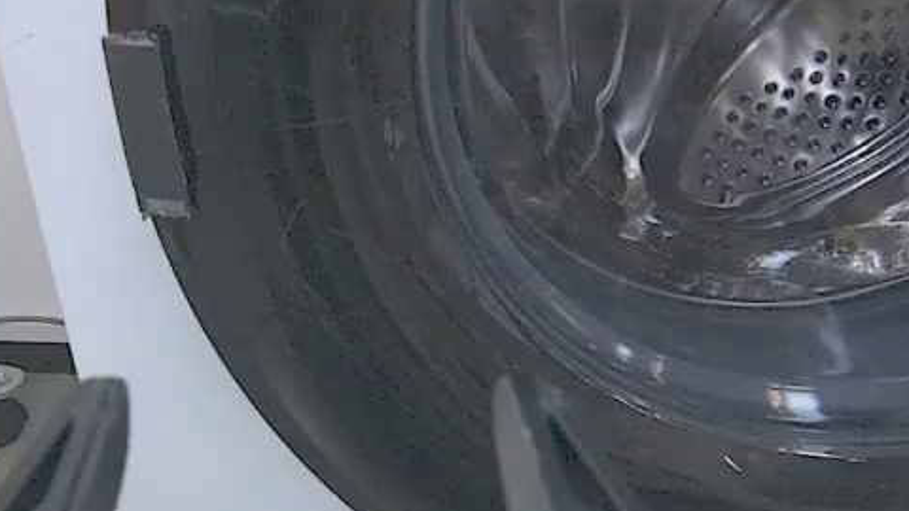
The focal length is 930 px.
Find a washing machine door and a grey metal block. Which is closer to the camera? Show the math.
Washing machine door: pixel (302, 315), depth ≈ 34.5 cm
Grey metal block: pixel (148, 123), depth ≈ 30.7 cm
Depths: 30.7 < 34.5
Closer to the camera: grey metal block
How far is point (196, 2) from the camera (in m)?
0.291
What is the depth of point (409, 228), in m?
0.348
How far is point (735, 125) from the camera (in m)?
0.356
